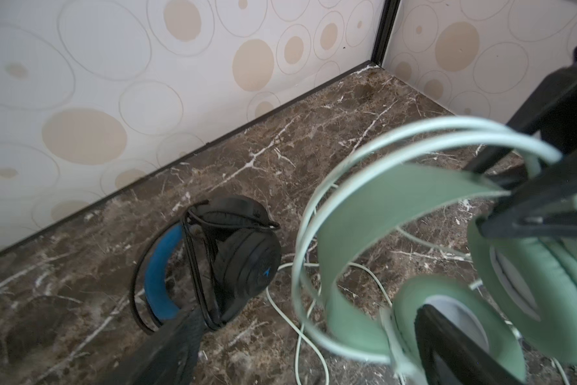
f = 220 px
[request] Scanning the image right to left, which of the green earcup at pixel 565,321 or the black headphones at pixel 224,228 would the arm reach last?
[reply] The black headphones.
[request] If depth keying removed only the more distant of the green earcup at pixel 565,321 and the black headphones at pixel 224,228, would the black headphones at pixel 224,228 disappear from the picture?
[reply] Yes.
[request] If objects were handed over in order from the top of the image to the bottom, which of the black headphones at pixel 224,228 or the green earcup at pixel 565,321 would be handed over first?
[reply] The black headphones.
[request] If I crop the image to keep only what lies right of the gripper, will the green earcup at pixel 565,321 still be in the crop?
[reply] Yes.
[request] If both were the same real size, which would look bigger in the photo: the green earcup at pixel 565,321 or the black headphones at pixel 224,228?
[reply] The green earcup.
